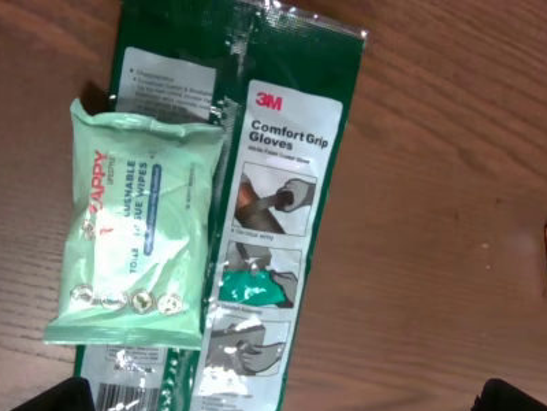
> Between the light green wipes pack @ <145, 159> and the long dark green glove pack @ <242, 66>, which has the larger pixel column number, counting from the image's left edge: the long dark green glove pack @ <242, 66> or the light green wipes pack @ <145, 159>?
the long dark green glove pack
> If the light green wipes pack @ <145, 159> were pushed sideways toward the image's middle, would it go right or left?
right
